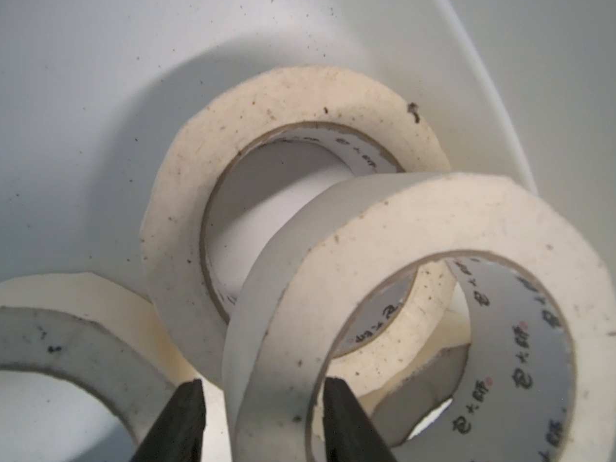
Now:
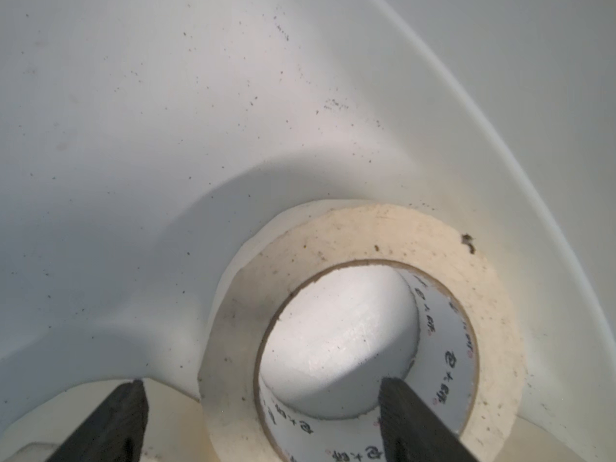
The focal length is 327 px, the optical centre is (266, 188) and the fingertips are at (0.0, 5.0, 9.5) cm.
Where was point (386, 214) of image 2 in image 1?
[335, 76]
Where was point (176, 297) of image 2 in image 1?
[122, 187]
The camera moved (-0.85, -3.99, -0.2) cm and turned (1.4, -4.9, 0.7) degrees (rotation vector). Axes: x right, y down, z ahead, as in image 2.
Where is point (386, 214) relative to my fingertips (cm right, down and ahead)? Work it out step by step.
Same point in image 1: (335, 76)
Lens distortion: small
With the camera's turn undone = (335, 76) rotated by (-1.4, 4.9, -0.7) degrees = (363, 82)
Parallax in y = 82 - 214 = -132 px
Pixels from centre = 82 - 188 = -106 px
Depth = (focal length * move down - pixels from centre * move ahead) / parallax = (327 * (-3.99) - (-106) * (-0.2)) / (-132) = (-1304.73 - 21.2) / (-132) = -1325.93 / (-132) = 10.0 cm
Right of the camera = (x - centre x) * depth / focal length = (386 - 266) * 10.0 / 327 = 3.7 cm
Down from the camera = (y - centre y) * depth / focal length = (214 - 188) * 10.0 / 327 = 0.8 cm
Offset = (right, down, depth) - fingertips = (3.7, 0.8, 10.0) - (0.0, 5.0, 9.5) = (3.7, -4.2, 0.5) cm
Between the fingers? no
